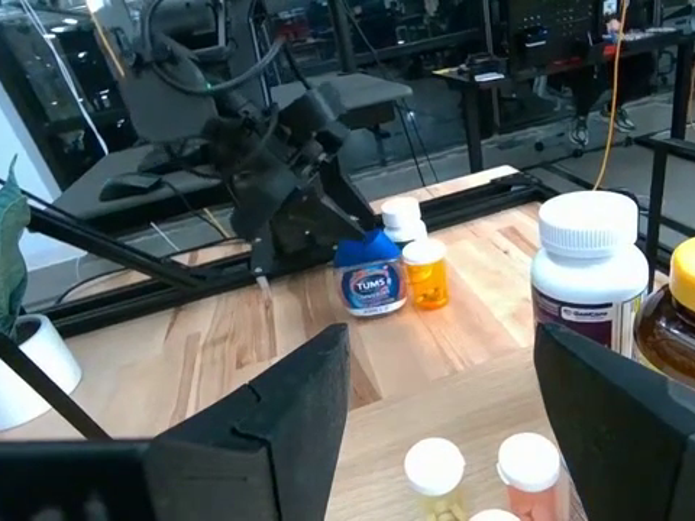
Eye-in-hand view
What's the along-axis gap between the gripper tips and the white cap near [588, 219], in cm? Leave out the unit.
13.9

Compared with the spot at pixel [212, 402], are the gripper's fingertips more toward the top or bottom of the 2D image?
top

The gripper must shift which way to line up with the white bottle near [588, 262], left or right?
right

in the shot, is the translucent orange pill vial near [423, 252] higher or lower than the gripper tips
higher

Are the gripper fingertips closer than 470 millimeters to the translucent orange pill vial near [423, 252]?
yes

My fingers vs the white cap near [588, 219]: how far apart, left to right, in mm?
84 to the right

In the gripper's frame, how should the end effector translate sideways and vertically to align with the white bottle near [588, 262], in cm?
8.4 to the right, 3.0 down

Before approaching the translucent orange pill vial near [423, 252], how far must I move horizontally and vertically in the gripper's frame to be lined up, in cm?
0.7 to the right, 10.5 down

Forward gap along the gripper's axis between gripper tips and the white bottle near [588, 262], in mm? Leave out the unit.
132

